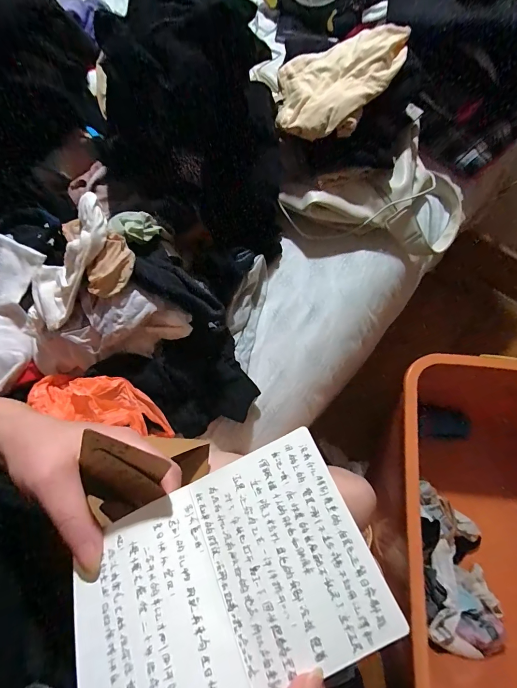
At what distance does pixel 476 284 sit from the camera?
1.011 meters

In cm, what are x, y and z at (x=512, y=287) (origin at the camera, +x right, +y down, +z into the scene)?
(73.7, -16.5, 97.1)

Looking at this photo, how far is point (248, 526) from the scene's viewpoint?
7.93 inches

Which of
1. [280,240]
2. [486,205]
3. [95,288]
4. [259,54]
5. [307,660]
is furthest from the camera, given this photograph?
[486,205]

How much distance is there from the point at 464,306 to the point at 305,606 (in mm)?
1102

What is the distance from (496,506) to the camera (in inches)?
42.59

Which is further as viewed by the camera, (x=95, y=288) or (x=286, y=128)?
(x=286, y=128)

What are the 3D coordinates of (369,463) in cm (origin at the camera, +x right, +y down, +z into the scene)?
(32.7, 35.1, 98.1)

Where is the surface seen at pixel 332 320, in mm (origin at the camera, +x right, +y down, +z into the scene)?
(115, -37, 518)

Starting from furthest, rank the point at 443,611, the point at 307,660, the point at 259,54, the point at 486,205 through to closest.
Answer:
the point at 486,205
the point at 443,611
the point at 259,54
the point at 307,660

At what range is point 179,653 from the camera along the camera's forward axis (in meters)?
0.175

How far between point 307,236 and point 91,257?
1.133 feet

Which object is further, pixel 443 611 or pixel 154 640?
pixel 443 611

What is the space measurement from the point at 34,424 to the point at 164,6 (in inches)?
17.98

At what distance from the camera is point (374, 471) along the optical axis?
3.127 ft

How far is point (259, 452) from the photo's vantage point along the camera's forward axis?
0.713 feet

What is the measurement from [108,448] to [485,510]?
4.348ft

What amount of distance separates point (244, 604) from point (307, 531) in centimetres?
5.1

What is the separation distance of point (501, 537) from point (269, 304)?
1.090m

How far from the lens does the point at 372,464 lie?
3.196ft

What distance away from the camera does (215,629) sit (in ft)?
0.591

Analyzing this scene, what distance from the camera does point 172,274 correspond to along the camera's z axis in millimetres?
402
